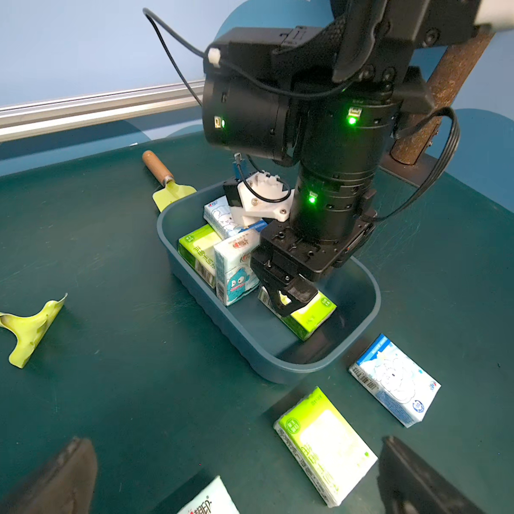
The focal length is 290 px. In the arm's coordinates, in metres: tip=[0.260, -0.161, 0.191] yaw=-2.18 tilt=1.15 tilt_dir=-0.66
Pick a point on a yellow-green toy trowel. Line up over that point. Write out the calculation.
Yellow-green toy trowel: pixel (155, 165)
Where the gripper would land: (214, 487)
Gap right in the image ≈ -0.112 m
Gap up in the image ≈ 0.382 m
Image right, in the arm's axes = (cos(yaw), sin(yaw)) = (cos(-2.18), sin(-2.18)) = (-0.572, -0.820)
Image up, in the arm's axes = (-sin(yaw), cos(yaw)) = (0.820, -0.572)
Move = gap right × image right + gap up × image up = -0.112 × (-0.572, -0.820) + 0.382 × (0.820, -0.572) = (0.377, -0.127) m
Goal = tip + move = (0.260, -0.161) + (0.377, -0.127) = (0.637, -0.288) m
Distance to move = √(0.377² + (-0.127)²) = 0.398 m
Already lined up (within 0.02 m)? 0.398 ≥ 0.02, so no
